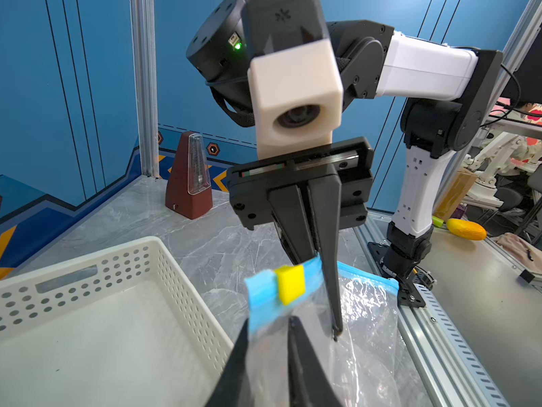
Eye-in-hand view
How far is the point at [474, 385] from me, looking through this camera? Around 15.3in.
between the point at [396, 94] and the white perforated basket @ [96, 268] which is further from camera The white perforated basket @ [96, 268].
Check if the point at [537, 80] is closer to camera than the point at [290, 244]. Write 1 for yes and 0 for no. 0
Looking at this photo, is the point at [91, 275] farther from the camera than the point at [21, 233]? Write 1 for yes and 0 for no. 0
